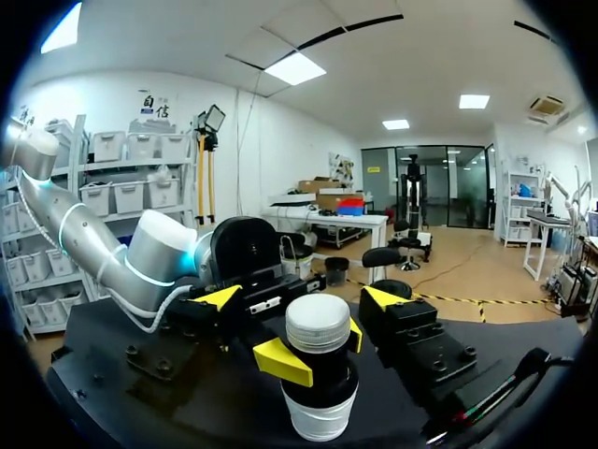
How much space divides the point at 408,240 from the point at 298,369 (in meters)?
2.683

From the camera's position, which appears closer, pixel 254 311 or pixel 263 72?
pixel 254 311

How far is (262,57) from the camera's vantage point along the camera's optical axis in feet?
5.390

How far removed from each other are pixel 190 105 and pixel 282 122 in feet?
5.252

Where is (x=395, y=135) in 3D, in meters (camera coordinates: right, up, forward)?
(2.489, 2.324, 4.561)

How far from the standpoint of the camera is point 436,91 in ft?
6.658

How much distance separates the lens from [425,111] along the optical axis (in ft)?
9.354

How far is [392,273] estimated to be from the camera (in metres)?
2.188

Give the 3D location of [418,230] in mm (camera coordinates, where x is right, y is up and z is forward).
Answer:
(1752, -144, 2657)

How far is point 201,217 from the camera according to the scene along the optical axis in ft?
5.128

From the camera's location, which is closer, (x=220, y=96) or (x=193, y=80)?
(x=193, y=80)

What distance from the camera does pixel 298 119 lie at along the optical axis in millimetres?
3286

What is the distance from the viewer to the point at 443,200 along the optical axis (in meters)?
4.195

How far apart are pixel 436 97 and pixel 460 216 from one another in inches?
124.85

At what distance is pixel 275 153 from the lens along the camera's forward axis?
2.919 m

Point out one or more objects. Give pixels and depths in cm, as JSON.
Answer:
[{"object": "cap", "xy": [318, 323], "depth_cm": 9.8}]

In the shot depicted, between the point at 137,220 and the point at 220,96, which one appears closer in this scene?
the point at 137,220

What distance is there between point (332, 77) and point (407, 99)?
144.3cm
